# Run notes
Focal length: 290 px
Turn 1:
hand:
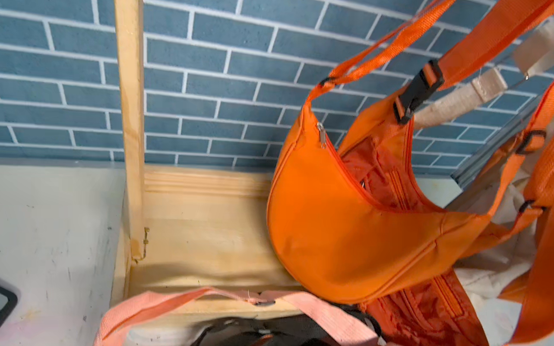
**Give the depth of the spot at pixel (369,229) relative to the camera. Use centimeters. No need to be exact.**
39 cm

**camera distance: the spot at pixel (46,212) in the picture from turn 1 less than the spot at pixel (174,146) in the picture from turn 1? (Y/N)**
Y

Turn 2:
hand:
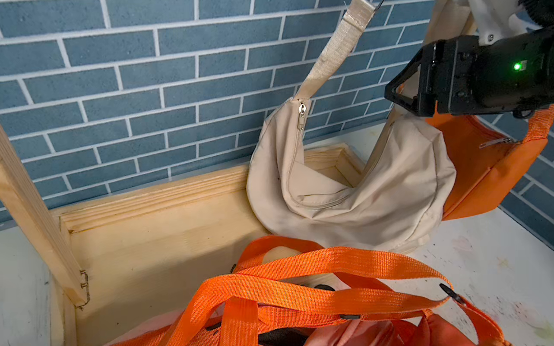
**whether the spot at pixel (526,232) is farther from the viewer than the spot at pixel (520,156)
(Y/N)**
Y

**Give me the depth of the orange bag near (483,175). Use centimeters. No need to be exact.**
40 cm

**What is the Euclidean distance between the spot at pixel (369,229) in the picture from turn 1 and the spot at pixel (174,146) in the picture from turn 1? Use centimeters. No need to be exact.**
36 cm

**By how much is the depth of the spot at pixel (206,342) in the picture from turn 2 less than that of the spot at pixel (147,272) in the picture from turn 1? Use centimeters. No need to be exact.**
7 cm

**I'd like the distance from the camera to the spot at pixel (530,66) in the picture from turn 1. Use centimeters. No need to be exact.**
38 cm

